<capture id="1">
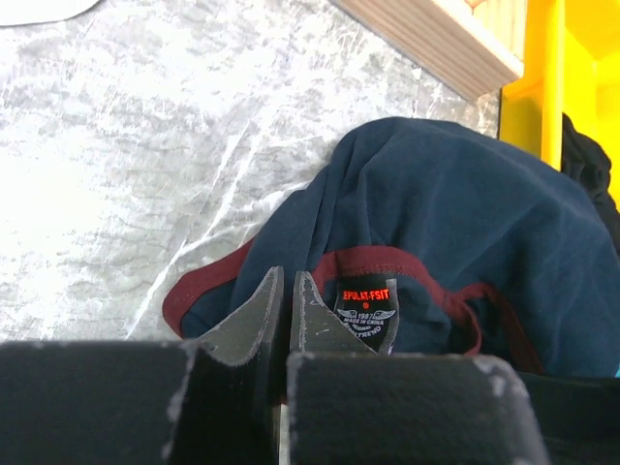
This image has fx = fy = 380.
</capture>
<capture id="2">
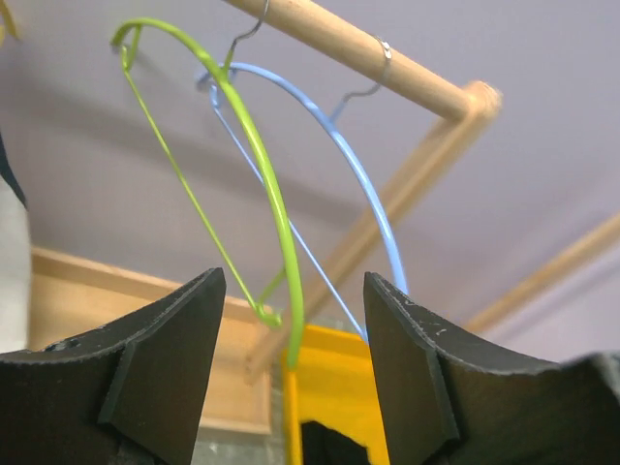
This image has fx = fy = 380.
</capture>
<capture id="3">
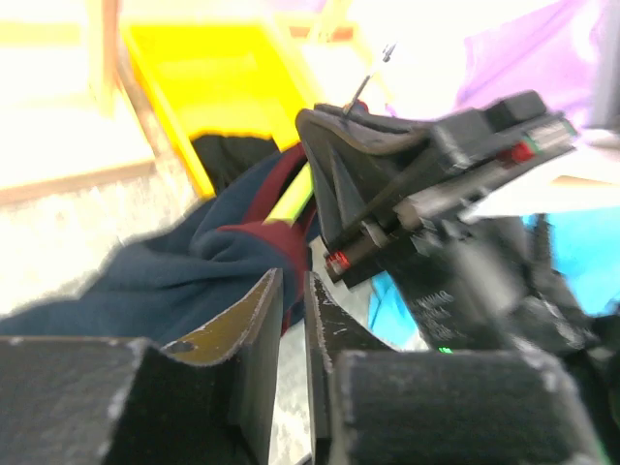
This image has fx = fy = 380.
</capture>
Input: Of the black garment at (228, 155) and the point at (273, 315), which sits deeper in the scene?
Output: the black garment at (228, 155)
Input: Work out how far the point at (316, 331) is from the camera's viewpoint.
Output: 8.6 cm
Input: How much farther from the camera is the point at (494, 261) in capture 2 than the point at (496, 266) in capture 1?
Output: 52.6 cm
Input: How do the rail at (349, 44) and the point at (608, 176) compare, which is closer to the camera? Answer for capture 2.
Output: the rail at (349, 44)
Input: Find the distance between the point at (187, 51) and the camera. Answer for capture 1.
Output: 21.6 cm
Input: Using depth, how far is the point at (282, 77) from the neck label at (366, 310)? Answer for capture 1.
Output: 16.0 cm
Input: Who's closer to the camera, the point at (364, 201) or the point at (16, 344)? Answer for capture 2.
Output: the point at (16, 344)
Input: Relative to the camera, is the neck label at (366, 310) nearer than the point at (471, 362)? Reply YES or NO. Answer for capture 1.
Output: NO
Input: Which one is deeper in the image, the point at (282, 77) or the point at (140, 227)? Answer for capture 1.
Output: the point at (282, 77)
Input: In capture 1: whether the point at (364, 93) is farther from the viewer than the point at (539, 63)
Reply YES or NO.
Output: NO
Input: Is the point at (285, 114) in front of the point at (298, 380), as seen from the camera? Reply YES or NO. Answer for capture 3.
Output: NO
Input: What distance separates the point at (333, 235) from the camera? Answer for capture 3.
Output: 18.3 cm
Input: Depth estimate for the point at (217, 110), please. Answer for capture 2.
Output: 46.7 cm
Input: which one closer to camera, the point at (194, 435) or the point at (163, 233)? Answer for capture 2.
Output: the point at (194, 435)
